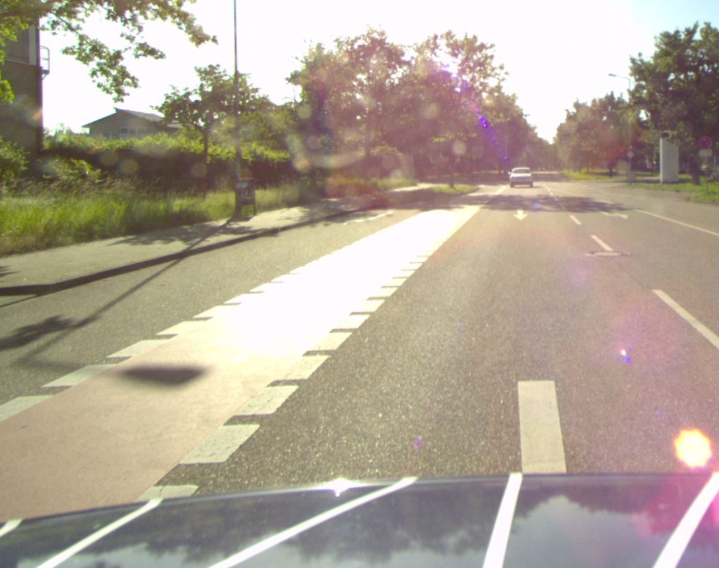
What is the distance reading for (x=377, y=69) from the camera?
42700 millimetres

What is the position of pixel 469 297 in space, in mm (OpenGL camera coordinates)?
(1470, -184, -7879)

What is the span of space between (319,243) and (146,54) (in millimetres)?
5849

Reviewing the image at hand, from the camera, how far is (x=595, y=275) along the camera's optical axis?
28.3 ft

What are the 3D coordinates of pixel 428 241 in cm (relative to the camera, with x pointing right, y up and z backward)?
(166, 95, -1399)

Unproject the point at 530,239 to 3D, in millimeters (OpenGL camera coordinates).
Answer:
(3921, 933, -13265)

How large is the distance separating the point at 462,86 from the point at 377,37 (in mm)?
7867

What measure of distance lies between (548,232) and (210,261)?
24.9 feet

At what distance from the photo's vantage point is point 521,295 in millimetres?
7658

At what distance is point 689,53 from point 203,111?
28604 millimetres

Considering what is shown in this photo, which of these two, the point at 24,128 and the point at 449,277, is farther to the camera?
the point at 24,128

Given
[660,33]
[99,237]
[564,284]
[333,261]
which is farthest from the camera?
[660,33]

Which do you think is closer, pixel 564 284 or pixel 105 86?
pixel 564 284

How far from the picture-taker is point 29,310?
9.64 metres

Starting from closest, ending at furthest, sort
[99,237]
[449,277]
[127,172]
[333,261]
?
1. [449,277]
2. [333,261]
3. [99,237]
4. [127,172]

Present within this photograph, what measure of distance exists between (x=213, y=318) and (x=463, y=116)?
3255 cm

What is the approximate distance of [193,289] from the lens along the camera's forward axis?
33.7ft

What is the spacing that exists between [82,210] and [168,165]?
11.4 meters

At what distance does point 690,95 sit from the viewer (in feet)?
107

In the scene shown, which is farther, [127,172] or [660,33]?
[660,33]

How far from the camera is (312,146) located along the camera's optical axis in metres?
35.5

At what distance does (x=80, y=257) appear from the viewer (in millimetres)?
13629

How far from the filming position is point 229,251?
14851 mm
